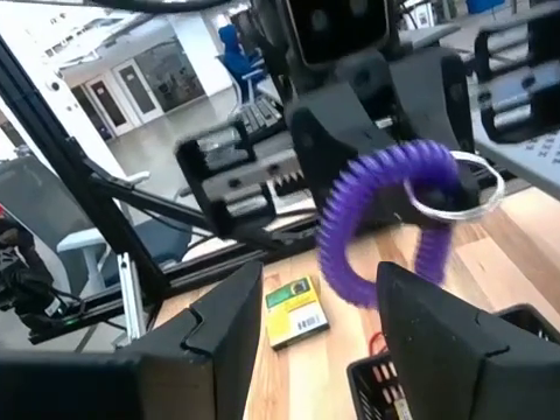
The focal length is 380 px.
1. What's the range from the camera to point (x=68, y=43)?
4.19 m.
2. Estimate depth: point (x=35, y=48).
3.92 m.
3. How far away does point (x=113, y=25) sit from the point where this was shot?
4.26 m.
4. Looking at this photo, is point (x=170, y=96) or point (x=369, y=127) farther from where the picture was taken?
Point (x=170, y=96).
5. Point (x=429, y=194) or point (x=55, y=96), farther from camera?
Point (x=55, y=96).
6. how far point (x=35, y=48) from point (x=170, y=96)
1.43 m.
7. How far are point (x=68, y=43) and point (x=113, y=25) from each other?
0.54 m.
